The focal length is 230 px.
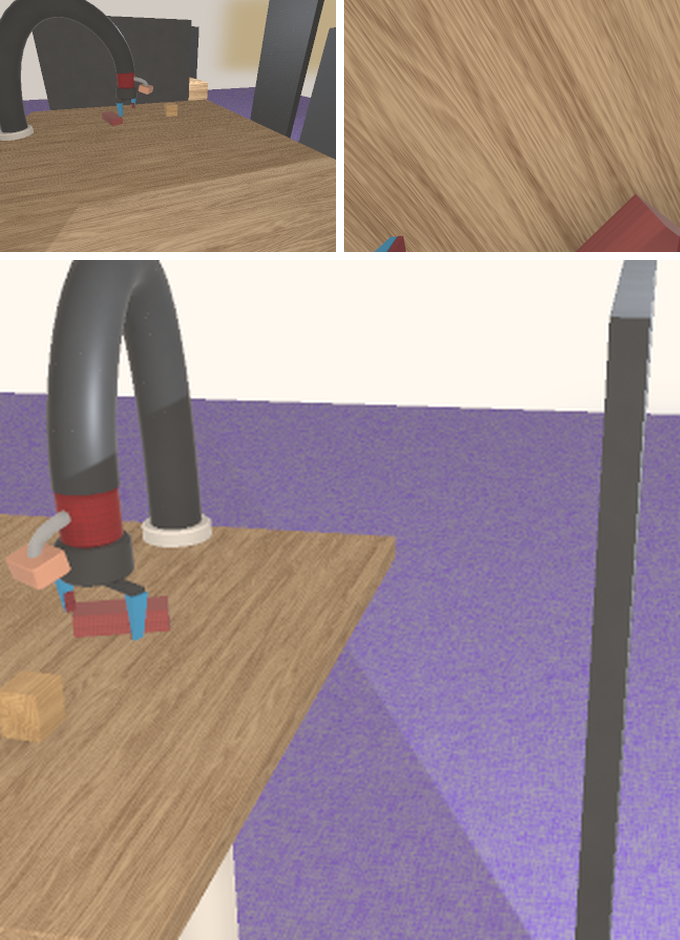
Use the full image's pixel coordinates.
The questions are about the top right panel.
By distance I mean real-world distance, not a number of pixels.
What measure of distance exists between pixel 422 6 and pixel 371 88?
4.3 centimetres

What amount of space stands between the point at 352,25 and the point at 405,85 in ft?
0.104

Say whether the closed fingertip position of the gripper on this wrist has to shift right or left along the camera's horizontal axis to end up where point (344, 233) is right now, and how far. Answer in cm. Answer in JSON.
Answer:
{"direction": "left", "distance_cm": 10.3}

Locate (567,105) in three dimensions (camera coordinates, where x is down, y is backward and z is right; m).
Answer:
(-0.010, -0.109, 0.026)

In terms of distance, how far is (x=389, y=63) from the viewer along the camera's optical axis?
10.3 cm

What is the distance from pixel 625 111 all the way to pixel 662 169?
0.122 ft

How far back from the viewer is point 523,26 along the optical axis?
0.099 m

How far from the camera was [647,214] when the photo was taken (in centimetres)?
10.9

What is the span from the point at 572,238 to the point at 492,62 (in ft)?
0.338

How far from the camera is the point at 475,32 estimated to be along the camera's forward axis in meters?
0.100

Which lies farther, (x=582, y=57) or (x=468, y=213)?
(x=468, y=213)

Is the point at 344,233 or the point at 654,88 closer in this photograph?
the point at 654,88

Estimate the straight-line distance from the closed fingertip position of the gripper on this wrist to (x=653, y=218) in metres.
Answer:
0.053

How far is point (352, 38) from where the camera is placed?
0.100 meters

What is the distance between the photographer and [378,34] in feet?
0.328

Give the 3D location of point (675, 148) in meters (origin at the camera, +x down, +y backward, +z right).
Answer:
(0.011, -0.115, 0.080)

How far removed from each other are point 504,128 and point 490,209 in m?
0.046

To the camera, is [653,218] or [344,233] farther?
[344,233]

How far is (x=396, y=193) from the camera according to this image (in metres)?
0.121

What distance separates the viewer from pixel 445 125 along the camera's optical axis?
0.111m

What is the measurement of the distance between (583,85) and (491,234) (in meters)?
0.092

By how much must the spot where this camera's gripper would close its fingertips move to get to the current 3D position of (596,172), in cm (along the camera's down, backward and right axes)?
(-2.4, -2.4, 3.1)

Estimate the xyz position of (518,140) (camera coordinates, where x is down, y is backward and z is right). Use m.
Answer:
(0.007, -0.113, 0.003)

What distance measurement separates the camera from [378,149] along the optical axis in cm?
11.4
